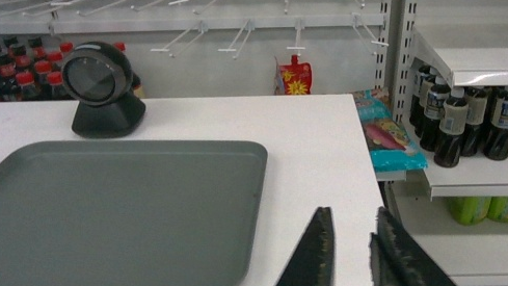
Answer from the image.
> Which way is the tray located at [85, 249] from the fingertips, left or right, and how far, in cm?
My estimate is 24 cm to the left.
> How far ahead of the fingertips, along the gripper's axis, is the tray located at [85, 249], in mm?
Something like 229 mm.
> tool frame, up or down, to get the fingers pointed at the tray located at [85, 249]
Shift down.
